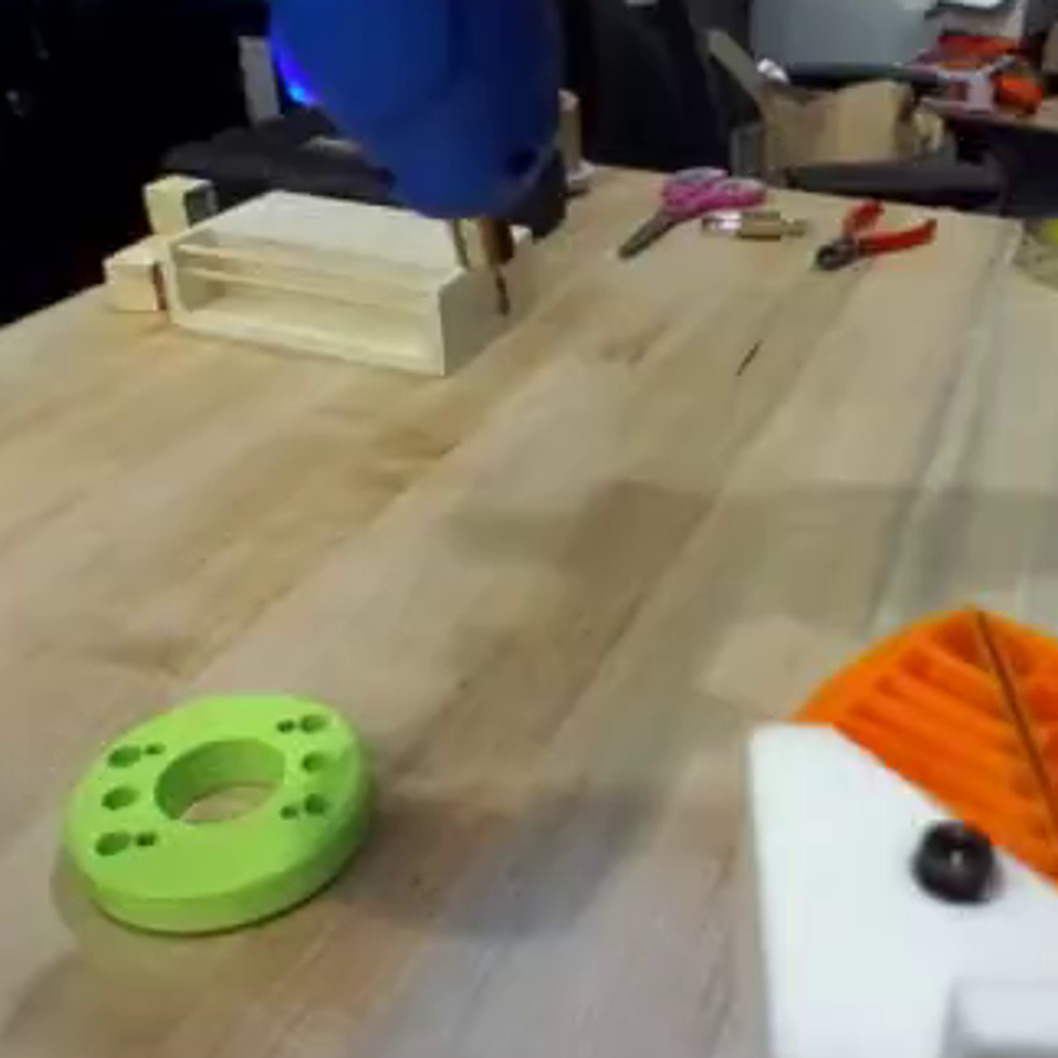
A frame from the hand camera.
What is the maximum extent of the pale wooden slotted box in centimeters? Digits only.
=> 19.9
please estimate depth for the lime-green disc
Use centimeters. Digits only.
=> 37.5
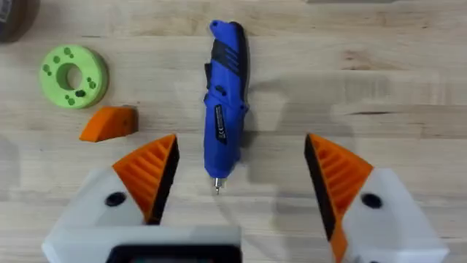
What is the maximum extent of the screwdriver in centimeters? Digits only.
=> 19.9
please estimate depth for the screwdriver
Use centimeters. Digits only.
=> 33.5
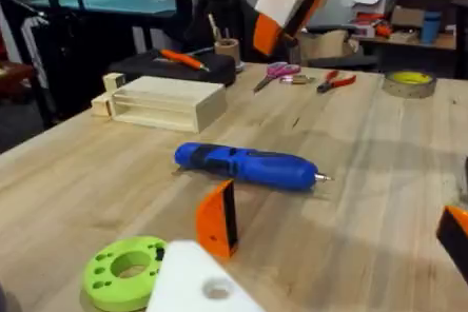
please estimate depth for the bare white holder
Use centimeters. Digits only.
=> 13.1
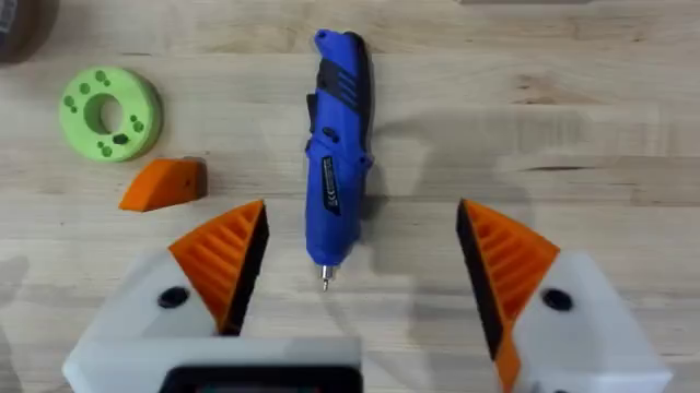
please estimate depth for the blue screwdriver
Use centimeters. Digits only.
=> 33.5
